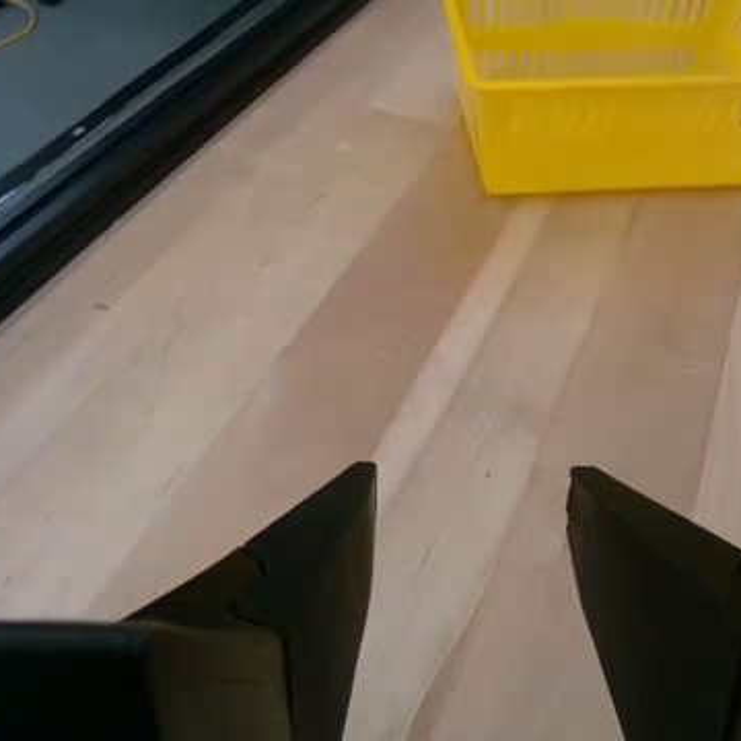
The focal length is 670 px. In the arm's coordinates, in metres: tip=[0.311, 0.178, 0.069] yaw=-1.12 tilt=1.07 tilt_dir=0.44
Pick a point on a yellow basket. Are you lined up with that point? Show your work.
Yellow basket: pixel (632, 93)
Going straight down, the gripper lands at: (445, 655)
Error right in the image ≈ 0.071 m
Error up in the image ≈ 0.179 m
Image right, in the arm's axes = (cos(yaw), sin(yaw)) = (cos(-1.12), sin(-1.12)) = (0.436, -0.900)
Image up, in the arm's axes = (-sin(yaw), cos(yaw)) = (0.900, 0.436)
Move = error right * image right + error up * image up = 0.071 * (0.436, -0.900) + 0.179 * (0.900, 0.436) = (0.192, 0.014) m
Goal = tip + move = (0.311, 0.178) + (0.192, 0.014) = (0.503, 0.192) m
Distance to move = sqrt(0.192^2 + 0.014^2) = 0.193 m
Lined up (within 0.02 m)? 0.193 >= 0.02, so no
